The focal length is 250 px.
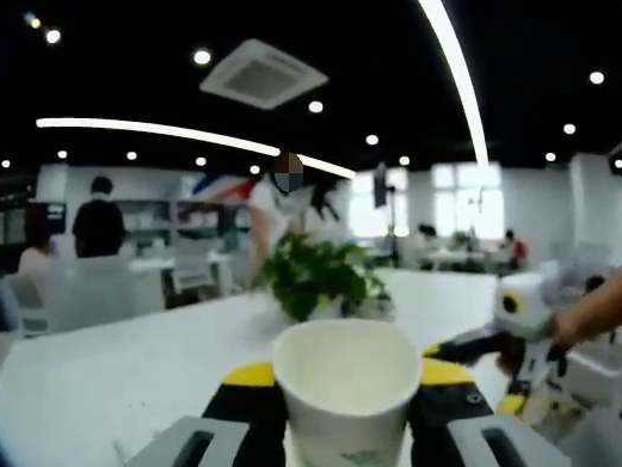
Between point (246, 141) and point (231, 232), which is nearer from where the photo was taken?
point (246, 141)

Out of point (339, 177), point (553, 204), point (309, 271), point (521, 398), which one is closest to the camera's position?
point (521, 398)

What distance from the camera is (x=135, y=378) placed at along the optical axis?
42.5 cm

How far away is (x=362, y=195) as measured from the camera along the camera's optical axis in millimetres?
6007

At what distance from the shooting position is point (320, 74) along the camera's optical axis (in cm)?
199.5

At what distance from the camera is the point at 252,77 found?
1979 mm

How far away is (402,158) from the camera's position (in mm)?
5238

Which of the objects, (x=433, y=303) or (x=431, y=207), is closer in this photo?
(x=433, y=303)

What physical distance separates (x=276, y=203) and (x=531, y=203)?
503.6cm

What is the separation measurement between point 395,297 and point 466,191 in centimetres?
468.5

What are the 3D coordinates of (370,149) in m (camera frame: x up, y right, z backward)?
(1.854, 1.272, -5.288)

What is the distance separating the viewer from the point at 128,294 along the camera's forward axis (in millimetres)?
2108

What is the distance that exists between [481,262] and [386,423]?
3.152 m

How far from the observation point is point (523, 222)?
148.86 inches

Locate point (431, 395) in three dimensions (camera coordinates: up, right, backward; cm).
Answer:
(-5.6, 4.1, -6.8)

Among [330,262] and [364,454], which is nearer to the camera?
[364,454]

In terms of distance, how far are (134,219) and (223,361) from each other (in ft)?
15.478

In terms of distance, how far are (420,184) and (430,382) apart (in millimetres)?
5847

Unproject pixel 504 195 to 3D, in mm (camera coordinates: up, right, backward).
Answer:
(880, 3903, -4075)

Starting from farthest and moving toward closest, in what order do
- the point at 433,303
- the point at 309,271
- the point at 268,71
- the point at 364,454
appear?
1. the point at 268,71
2. the point at 433,303
3. the point at 309,271
4. the point at 364,454

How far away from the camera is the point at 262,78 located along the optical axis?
2.008 metres

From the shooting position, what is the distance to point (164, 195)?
4.602m

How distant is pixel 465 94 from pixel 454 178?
312.7cm
